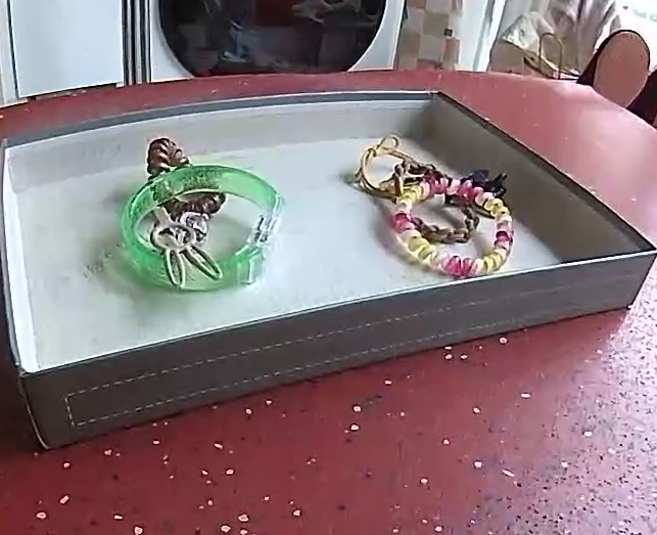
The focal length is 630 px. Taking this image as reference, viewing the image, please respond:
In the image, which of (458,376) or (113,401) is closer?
(113,401)

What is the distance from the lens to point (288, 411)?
21.9 cm

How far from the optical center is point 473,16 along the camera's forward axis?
1639 millimetres

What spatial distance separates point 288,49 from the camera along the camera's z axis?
138.2 centimetres

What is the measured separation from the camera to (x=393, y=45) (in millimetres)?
1478

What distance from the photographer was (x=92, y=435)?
0.651 ft

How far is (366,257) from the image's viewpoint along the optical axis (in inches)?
11.85

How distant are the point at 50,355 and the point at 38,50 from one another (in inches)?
48.61

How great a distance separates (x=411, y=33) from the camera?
151.1 centimetres

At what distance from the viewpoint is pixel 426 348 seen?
25.4cm

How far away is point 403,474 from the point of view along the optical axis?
0.662ft

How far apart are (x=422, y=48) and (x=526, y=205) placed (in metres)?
1.293

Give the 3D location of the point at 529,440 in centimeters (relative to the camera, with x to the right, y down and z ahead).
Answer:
(7.6, 6.2, 22.1)

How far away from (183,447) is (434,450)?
0.087m

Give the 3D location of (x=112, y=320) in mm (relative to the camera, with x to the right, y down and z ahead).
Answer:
(-88, 19, 247)

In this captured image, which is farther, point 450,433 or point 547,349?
point 547,349

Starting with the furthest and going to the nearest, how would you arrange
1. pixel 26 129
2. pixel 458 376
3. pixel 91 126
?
1. pixel 26 129
2. pixel 91 126
3. pixel 458 376

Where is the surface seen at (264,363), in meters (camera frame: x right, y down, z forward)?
(-0.022, 0.033, 0.216)

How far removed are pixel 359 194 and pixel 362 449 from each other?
0.180m

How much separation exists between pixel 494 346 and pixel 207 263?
12.6 cm

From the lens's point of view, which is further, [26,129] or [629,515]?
[26,129]

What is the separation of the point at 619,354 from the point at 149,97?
39.3cm

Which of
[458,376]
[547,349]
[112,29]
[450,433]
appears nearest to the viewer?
[450,433]
